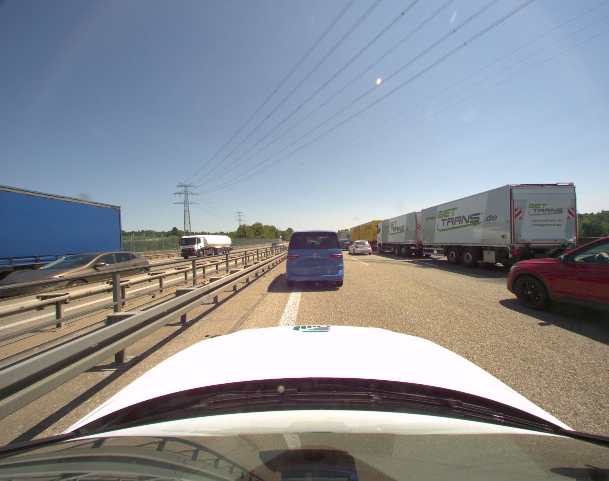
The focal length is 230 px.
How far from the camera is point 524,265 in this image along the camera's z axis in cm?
500

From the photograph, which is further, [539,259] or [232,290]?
[232,290]

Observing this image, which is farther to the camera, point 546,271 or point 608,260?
point 546,271

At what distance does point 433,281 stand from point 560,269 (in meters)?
3.94

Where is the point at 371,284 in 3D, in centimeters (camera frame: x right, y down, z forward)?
(219, 154, 790)

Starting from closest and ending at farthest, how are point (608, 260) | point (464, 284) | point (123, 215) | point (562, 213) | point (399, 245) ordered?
point (608, 260) → point (464, 284) → point (562, 213) → point (123, 215) → point (399, 245)

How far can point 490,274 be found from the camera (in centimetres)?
950

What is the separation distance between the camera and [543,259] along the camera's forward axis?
4.70 meters

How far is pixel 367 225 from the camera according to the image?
1293 inches

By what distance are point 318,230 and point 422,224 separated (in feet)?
38.2

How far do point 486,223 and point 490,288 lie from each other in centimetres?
493

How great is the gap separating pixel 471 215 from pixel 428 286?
6.66 metres

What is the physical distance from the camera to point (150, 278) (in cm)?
618

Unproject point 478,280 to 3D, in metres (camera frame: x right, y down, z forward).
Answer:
(6.11, 1.46, 8.19)

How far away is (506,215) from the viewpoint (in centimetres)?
912

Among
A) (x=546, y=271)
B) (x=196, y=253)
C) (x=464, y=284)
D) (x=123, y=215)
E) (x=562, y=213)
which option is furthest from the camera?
(x=196, y=253)

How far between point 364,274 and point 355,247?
1322cm

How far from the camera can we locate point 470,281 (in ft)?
26.2

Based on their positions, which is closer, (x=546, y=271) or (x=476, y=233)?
(x=546, y=271)

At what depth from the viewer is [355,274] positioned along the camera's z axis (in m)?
9.84

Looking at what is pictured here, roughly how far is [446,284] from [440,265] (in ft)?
19.4

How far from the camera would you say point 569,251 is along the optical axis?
4225 mm

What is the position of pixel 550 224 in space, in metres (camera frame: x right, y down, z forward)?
(9.76, -0.59, 9.19)
